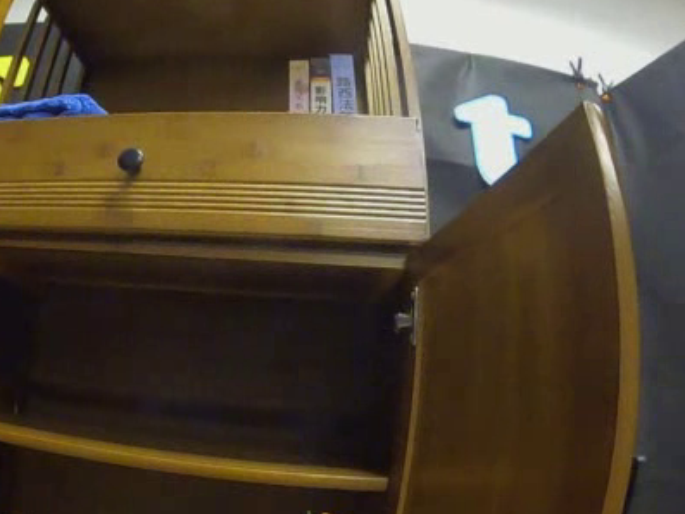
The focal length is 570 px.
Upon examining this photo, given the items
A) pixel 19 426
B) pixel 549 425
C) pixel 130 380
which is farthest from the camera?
pixel 130 380

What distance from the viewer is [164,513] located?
2.417 feet

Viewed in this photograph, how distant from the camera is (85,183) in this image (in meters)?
0.512

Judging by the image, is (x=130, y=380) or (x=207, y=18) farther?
(x=207, y=18)

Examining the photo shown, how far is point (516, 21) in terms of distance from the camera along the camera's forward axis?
177.3cm

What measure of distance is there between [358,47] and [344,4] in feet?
0.400

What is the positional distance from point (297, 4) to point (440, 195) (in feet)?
1.696

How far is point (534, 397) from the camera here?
27.3cm

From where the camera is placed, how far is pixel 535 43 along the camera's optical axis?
1627mm

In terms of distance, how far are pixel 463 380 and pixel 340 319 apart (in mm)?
491

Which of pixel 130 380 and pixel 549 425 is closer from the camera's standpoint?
pixel 549 425

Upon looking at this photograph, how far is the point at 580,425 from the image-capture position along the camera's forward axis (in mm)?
224

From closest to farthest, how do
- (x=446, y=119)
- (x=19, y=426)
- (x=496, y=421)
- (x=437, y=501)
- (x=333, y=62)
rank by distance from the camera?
1. (x=496, y=421)
2. (x=437, y=501)
3. (x=19, y=426)
4. (x=333, y=62)
5. (x=446, y=119)

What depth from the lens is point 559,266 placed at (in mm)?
267

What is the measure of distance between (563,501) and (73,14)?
107.9cm

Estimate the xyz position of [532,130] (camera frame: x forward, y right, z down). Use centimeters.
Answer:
(125.8, 47.6, -33.6)

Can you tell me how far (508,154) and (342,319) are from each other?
639 millimetres

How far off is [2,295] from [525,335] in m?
0.695

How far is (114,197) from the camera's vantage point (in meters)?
0.508

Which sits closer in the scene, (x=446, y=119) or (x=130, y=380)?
(x=130, y=380)

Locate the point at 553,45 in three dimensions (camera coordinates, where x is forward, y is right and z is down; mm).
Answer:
(1659, 763, -778)

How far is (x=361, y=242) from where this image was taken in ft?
1.679

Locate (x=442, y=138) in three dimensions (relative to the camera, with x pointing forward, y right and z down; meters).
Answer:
(1.198, 0.234, -0.291)
